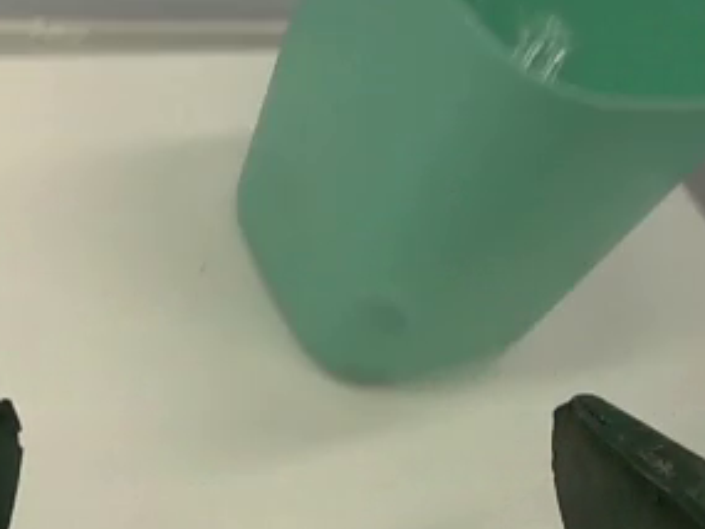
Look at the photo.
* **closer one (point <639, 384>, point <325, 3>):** Point <325, 3>
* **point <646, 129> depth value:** 42.1 centimeters
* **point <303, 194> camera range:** 55.1 centimeters
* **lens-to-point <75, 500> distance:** 48.3 centimeters
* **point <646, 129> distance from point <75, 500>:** 32.7 centimeters
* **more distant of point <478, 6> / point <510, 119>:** Point <478, 6>
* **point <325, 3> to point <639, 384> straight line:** 35.8 centimeters
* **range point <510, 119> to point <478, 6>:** 20.5 centimeters
